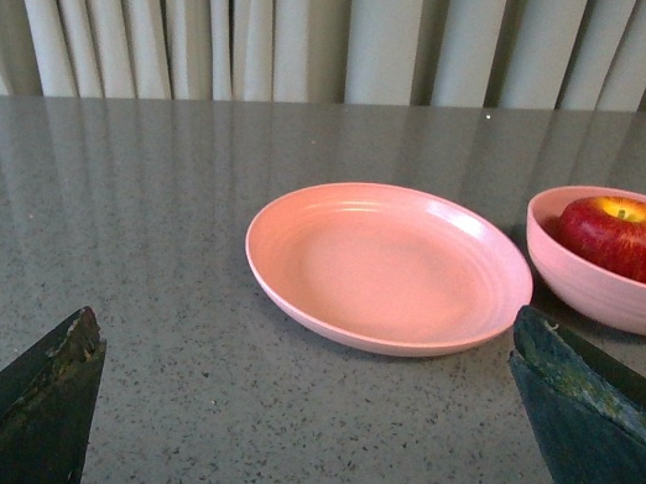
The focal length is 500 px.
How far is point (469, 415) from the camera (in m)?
0.259
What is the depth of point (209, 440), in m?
0.244
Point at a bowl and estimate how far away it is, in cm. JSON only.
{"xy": [582, 279], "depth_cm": 29.1}
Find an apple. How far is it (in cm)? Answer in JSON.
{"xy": [613, 233], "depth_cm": 31.3}
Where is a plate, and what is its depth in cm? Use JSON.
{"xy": [390, 265], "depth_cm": 37.1}
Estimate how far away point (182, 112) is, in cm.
68.4
